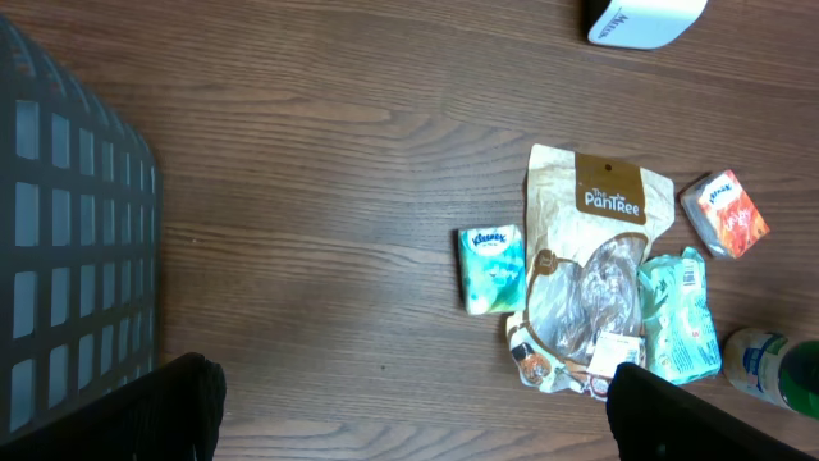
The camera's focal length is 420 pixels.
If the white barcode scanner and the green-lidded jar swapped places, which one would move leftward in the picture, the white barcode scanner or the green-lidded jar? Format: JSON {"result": "the green-lidded jar"}
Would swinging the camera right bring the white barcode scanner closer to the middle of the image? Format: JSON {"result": "yes"}
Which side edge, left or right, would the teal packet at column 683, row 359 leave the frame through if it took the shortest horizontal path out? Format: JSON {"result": "right"}
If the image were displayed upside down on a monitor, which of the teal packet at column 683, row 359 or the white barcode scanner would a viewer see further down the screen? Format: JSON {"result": "the white barcode scanner"}
